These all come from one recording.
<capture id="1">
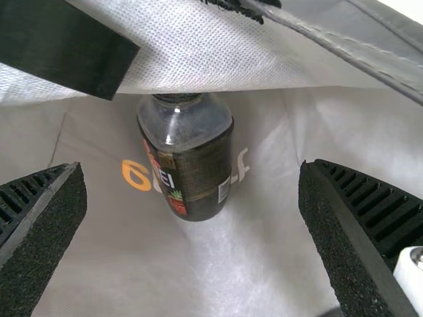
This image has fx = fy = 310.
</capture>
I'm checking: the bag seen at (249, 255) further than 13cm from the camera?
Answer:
yes
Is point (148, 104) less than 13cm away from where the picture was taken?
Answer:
no
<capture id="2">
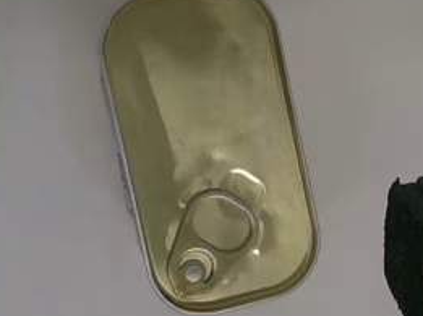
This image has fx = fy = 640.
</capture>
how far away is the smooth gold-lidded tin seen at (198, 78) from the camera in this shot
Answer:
19.6cm
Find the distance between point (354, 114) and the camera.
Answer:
26.2cm
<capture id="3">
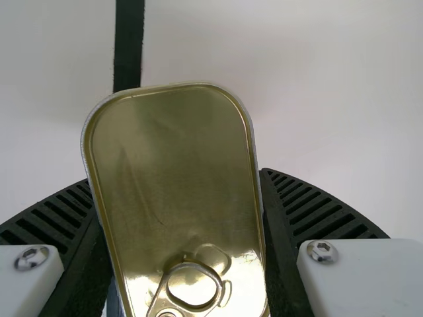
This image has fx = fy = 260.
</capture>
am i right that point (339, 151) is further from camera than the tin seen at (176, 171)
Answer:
yes
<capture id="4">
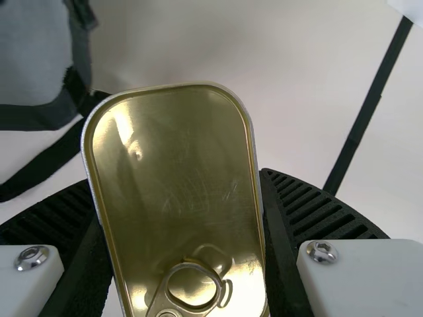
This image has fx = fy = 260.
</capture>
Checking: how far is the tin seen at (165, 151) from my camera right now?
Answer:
8.5cm
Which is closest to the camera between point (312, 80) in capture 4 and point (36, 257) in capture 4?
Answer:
point (36, 257) in capture 4
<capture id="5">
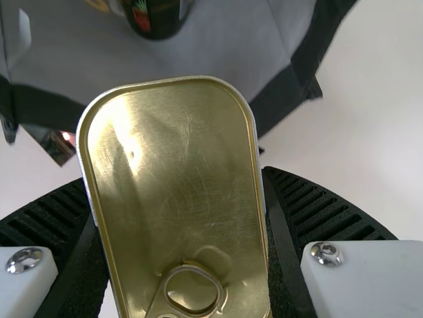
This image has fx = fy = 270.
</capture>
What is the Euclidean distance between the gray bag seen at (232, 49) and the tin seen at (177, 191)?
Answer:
23.4cm
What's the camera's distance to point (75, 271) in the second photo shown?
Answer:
23.5cm
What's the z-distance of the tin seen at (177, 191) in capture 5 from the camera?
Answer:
8.7cm
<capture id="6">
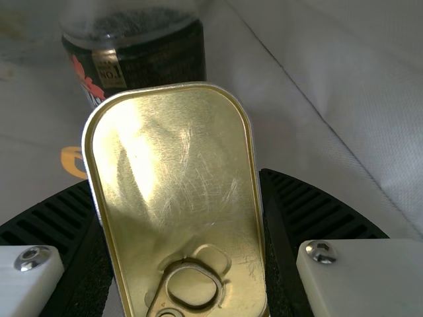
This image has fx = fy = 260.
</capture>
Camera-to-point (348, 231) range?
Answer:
7.5cm
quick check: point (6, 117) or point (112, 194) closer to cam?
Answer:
point (112, 194)
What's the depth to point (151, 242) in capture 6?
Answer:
8.8cm
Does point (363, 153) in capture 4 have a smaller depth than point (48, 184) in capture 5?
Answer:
no
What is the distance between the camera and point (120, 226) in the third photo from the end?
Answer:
8.5cm
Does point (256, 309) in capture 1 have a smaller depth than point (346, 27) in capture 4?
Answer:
yes
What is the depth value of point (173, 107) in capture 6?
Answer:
8.5cm
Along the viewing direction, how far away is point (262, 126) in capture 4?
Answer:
30.6cm
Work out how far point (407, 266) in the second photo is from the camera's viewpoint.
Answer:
10.7cm
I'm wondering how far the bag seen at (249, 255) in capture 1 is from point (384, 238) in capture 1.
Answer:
22.4cm
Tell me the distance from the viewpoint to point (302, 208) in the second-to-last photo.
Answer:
8.7cm
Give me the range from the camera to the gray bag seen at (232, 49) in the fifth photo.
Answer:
28.2cm
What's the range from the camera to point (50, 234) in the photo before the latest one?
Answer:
7.5cm
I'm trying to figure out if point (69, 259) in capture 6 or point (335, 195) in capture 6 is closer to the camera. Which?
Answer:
point (69, 259) in capture 6
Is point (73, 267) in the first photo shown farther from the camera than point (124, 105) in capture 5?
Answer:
yes
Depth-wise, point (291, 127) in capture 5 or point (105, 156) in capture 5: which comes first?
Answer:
point (105, 156) in capture 5
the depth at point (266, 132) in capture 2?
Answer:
20.1cm
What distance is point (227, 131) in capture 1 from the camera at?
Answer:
23.3cm
